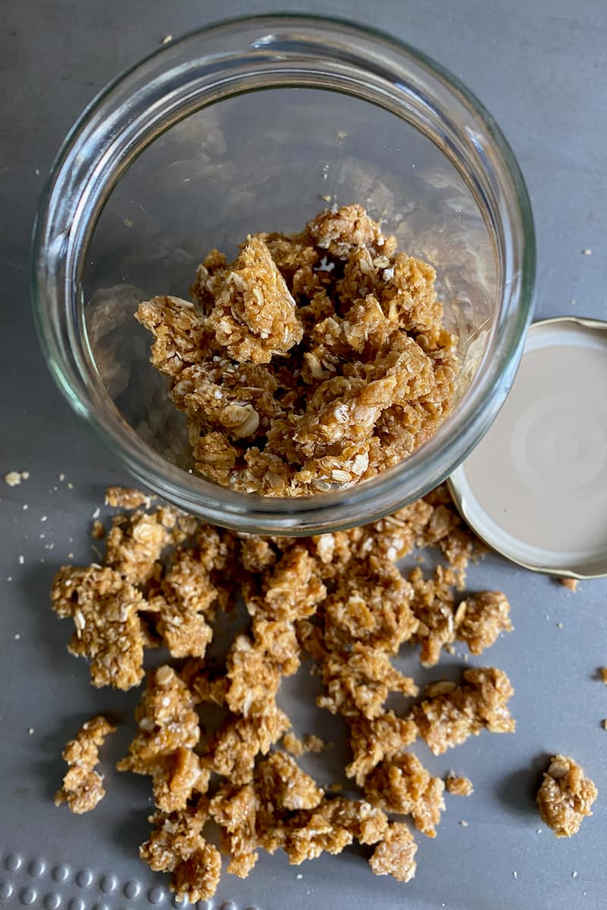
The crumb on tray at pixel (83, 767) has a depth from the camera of 262 millimetres.
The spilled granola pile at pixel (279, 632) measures 119 millimetres across.
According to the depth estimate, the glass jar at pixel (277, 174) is 240 millimetres from the camera.
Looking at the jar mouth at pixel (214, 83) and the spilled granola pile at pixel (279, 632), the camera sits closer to the jar mouth.
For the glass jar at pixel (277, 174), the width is 97 millimetres.
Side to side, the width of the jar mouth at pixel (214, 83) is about 94 millimetres.
